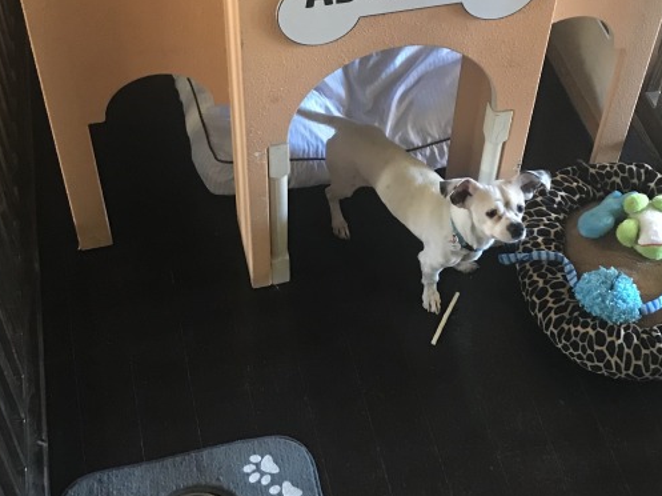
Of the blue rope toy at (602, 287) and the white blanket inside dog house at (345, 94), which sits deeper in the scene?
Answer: The white blanket inside dog house.
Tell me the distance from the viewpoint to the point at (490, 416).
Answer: Approximately 233 cm.
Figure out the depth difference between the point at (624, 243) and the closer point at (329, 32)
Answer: Approximately 32 cm.
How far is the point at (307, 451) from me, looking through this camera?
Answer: Approximately 227 cm.
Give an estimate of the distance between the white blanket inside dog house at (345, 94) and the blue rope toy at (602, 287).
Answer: Approximately 65 cm.
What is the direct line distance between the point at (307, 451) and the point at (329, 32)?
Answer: Approximately 66 cm.
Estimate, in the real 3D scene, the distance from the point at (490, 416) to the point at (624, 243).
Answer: Approximately 37 cm.
